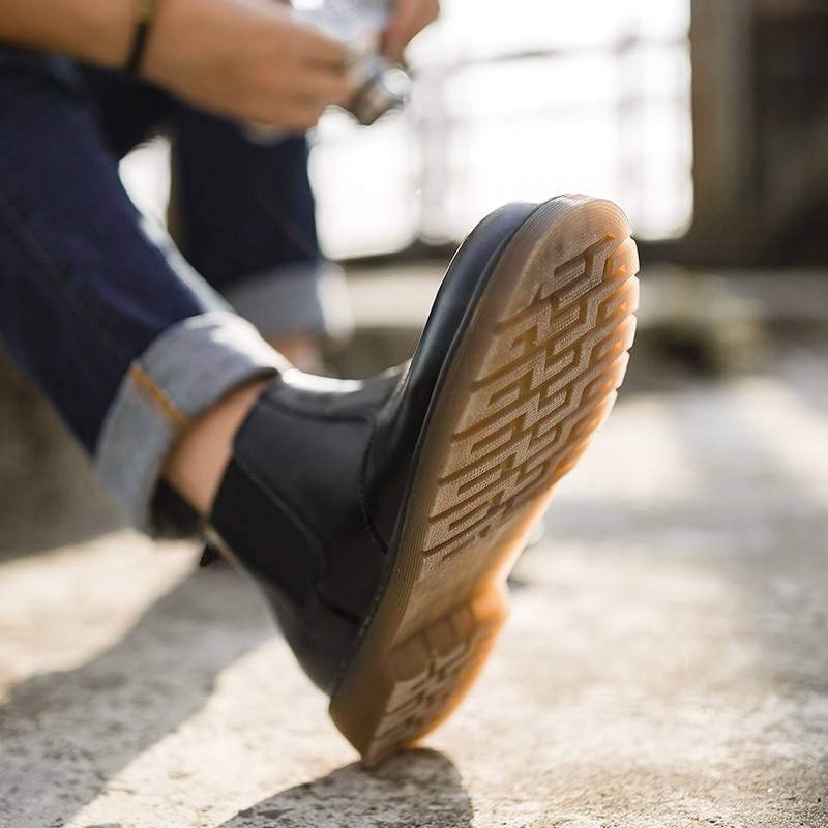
How far does the camera sit from the rolled denim cuff located at (173, 410)? I need it in mm. Roughly is fine. Don't use digits.
=> seven hundred fourteen millimetres
